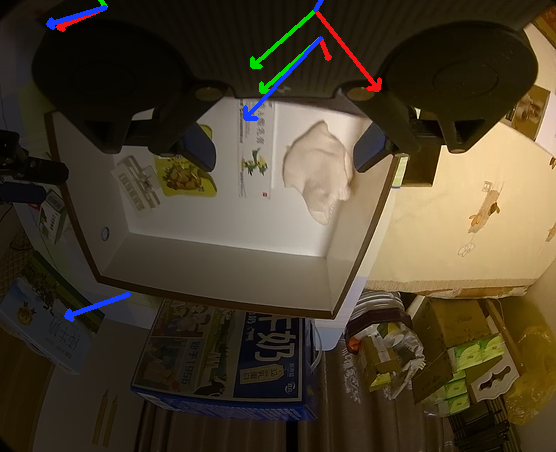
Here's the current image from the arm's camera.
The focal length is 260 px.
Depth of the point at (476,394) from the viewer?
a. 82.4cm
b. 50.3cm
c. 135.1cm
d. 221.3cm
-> a
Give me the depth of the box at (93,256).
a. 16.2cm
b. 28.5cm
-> b
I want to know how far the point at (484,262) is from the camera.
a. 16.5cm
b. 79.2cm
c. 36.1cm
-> b
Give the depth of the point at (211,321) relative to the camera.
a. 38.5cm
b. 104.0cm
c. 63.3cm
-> a
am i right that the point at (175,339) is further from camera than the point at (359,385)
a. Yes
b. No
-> b
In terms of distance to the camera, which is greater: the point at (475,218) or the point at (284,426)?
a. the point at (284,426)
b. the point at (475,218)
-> a
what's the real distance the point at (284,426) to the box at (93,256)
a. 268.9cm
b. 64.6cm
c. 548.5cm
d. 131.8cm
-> d
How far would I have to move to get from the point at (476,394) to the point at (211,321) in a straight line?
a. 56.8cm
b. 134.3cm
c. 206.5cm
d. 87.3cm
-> b
